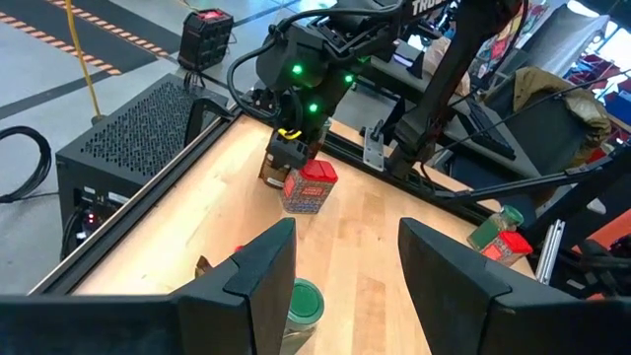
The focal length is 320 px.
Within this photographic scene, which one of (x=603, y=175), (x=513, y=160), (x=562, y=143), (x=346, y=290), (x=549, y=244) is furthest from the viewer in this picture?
(x=562, y=143)

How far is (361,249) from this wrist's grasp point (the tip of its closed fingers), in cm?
42.9

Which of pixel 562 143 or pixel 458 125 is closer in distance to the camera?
pixel 458 125

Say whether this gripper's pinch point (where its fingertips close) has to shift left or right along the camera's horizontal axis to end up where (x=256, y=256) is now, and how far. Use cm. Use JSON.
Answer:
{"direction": "left", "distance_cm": 2.5}

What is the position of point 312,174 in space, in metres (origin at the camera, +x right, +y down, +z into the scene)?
(-0.009, -0.010, 0.479)

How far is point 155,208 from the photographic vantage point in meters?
0.416

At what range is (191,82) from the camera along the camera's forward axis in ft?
4.057

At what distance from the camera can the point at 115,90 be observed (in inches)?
79.21

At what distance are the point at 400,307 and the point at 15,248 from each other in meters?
1.327

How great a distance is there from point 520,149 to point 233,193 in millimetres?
1068

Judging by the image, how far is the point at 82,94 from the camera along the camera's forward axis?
1.858 metres

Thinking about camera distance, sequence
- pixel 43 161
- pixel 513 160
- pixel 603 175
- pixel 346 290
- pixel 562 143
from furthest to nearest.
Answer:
1. pixel 562 143
2. pixel 43 161
3. pixel 513 160
4. pixel 603 175
5. pixel 346 290

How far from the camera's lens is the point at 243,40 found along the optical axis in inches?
129.62

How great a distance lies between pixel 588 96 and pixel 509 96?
444 millimetres

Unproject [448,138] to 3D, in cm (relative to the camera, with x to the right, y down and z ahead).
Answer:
(40.9, -13.3, 100.3)

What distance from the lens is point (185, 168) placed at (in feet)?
1.577

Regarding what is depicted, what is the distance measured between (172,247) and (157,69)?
244.2cm

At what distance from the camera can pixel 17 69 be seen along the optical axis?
1787 mm

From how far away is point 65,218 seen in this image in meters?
0.869

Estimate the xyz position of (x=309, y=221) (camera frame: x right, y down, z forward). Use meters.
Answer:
(-0.015, 0.066, 0.523)

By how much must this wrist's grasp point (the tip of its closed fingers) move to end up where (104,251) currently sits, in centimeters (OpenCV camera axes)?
(-23.8, 5.6, 22.7)

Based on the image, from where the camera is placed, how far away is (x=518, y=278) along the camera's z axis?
0.210 ft

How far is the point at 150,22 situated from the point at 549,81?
3233 mm

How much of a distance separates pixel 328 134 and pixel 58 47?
2.332m

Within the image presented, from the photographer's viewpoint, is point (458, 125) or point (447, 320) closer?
point (447, 320)

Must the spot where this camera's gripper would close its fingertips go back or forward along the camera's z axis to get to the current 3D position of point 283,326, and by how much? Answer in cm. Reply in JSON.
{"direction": "back", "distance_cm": 2.3}
